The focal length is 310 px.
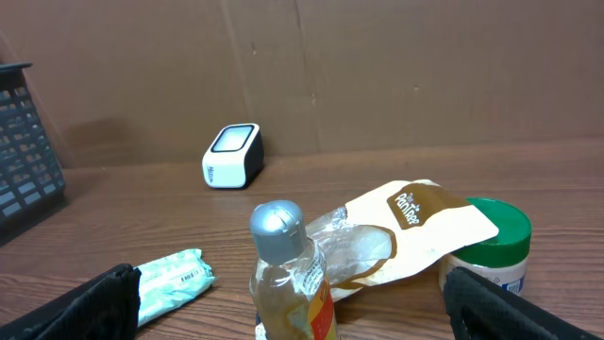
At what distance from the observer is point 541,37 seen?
46.4 centimetres

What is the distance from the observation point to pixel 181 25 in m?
0.613

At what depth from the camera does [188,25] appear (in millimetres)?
609

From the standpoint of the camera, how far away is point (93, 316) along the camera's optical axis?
7.5 cm

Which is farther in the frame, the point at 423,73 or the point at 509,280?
the point at 423,73

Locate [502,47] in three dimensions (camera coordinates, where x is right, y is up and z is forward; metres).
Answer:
(0.324, 0.193, 0.484)

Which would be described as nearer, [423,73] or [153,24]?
[423,73]

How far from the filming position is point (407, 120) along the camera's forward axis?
57.6cm

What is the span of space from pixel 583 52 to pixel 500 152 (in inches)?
7.15

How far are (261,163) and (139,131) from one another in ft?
1.218

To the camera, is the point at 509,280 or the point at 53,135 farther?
the point at 53,135

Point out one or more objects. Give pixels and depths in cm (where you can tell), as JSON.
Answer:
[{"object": "green-lidded jar", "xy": [491, 240], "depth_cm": 23.1}, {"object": "teal packet", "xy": [175, 280], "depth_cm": 34.3}, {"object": "white barcode scanner", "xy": [232, 155], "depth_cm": 55.3}, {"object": "tan pouch", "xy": [414, 227], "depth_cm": 27.5}, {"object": "grey mesh basket", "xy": [23, 161]}]

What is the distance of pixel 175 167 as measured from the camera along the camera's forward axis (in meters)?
0.730

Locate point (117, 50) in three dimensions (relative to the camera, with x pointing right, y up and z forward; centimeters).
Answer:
(-41.0, 26.6, 68.4)

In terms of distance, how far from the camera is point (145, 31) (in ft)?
2.104

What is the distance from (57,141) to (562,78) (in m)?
1.192

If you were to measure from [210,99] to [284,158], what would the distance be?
0.681 feet

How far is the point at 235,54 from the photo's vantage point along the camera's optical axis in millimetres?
610
